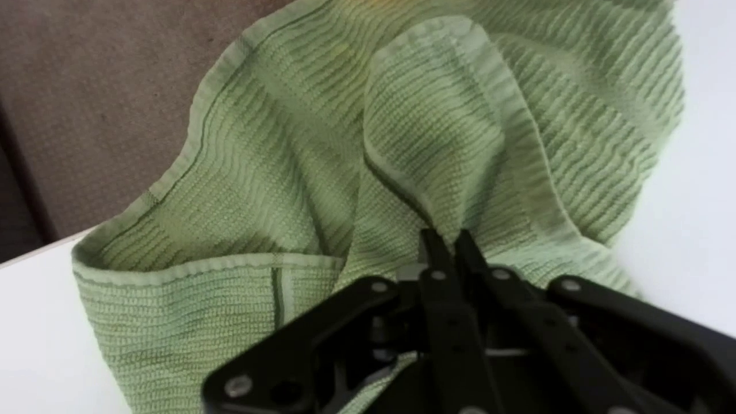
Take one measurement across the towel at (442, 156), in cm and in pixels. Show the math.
Actual size ~ 25.4 cm
Edge pixels: (72, 252), (684, 94)
Size in the image = sqrt((684 - 72)**2 + (252 - 94)**2) = 632 px
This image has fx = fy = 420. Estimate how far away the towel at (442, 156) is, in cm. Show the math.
Distance from the camera = focal length * actual size / size in the image = 420 * 25.4 / 632 = 16.9 cm
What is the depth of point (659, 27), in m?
0.163
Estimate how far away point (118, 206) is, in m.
1.060
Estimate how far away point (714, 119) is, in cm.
18.2
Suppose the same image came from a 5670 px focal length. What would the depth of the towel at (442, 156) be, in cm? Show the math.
Distance from the camera = focal length * actual size / size in the image = 5670 * 25.4 / 632 = 227.9 cm
